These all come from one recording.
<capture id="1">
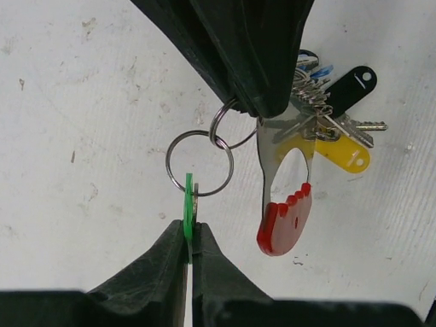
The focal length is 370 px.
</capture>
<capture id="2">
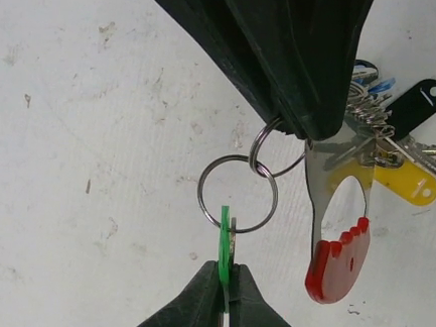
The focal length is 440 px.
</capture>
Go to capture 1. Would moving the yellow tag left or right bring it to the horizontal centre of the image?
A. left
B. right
A
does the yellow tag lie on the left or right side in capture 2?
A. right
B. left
A
